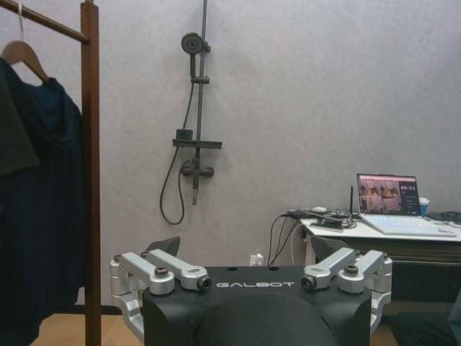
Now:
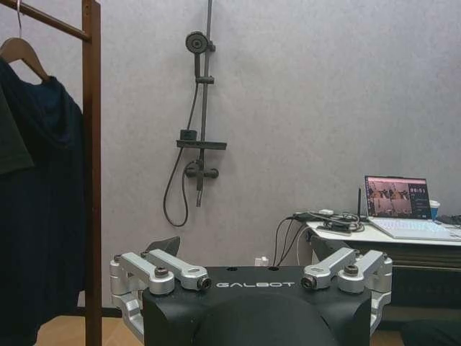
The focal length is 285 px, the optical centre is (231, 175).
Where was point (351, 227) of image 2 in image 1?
[343, 224]
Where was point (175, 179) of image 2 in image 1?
[171, 178]
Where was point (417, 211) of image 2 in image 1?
[407, 208]
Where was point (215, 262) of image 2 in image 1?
[211, 260]
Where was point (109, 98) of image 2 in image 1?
[106, 98]
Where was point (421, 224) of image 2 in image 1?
[410, 220]
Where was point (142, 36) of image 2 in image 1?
[138, 36]
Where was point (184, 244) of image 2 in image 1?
[183, 244]
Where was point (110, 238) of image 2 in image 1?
[107, 237]
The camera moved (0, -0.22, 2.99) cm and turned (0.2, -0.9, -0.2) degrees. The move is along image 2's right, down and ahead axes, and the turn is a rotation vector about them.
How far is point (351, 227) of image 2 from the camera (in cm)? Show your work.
Match in image 1: (343, 224)
Lens distortion: small
With the camera's turn undone = (343, 224) rotated by (-0.2, 0.9, 0.2) degrees = (348, 226)
Disparity in x = 348 − 351 = -3 px, too small to triangulate
Depth ≈ 137.7 cm
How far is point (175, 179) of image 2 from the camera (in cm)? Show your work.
Match in image 1: (171, 178)
Lens distortion: small
With the camera's turn undone = (171, 178) rotated by (-0.2, 0.9, 0.2) degrees = (176, 179)
Disparity in x = 176 − 175 = 1 px, too small to triangulate
Depth ≈ 170.9 cm
